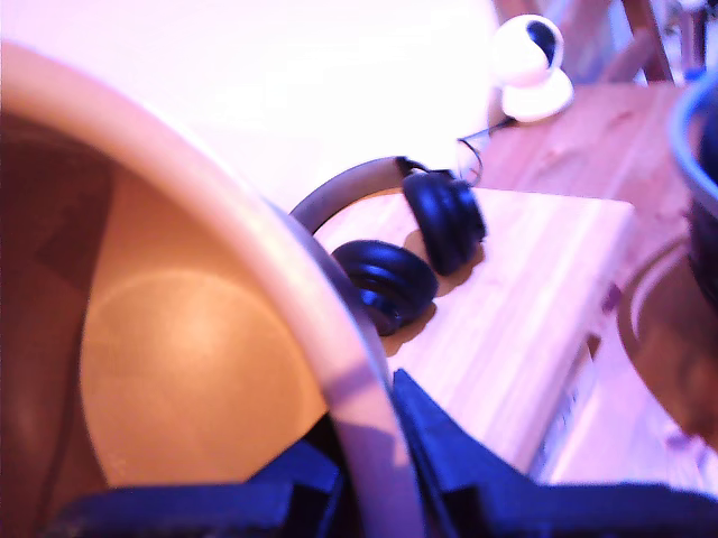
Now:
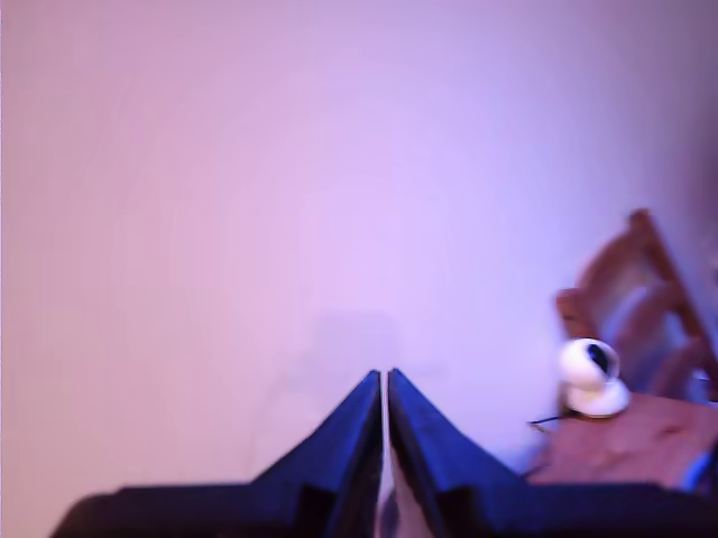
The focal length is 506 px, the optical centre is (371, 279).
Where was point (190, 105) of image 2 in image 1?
out of view
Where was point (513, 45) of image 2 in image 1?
out of view
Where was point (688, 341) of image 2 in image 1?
[634, 36]
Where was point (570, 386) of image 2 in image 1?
[505, 87]
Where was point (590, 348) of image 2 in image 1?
[531, 26]
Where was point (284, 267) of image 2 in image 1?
out of view
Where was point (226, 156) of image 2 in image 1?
out of view
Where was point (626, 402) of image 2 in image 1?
[570, 97]
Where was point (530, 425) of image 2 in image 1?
[460, 142]
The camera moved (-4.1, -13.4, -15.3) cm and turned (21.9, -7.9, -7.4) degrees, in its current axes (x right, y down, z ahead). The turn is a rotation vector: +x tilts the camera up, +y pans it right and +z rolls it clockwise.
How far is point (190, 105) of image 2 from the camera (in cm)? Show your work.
In image 1: out of view, so can't triangulate
Depth ~ 46.0 cm
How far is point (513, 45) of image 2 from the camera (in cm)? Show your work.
In image 1: out of view, so can't triangulate
Depth ~ 73.9 cm
